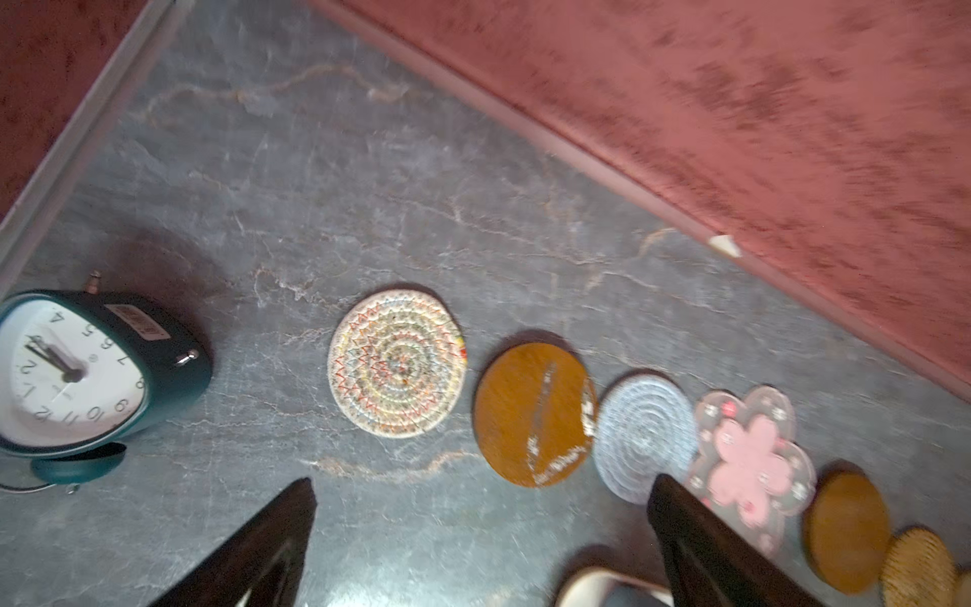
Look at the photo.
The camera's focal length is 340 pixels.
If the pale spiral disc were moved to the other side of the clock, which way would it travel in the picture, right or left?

Left

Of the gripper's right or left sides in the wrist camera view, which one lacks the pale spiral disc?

Right

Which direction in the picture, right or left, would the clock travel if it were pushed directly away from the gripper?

Left

